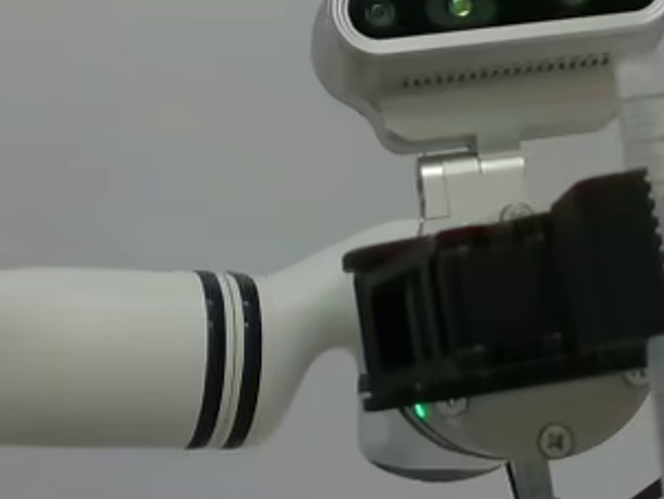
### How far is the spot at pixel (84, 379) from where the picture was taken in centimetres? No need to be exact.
43 centimeters

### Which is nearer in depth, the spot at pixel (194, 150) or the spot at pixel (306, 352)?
the spot at pixel (306, 352)

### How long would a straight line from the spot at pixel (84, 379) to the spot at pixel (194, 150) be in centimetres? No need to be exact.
33 centimeters

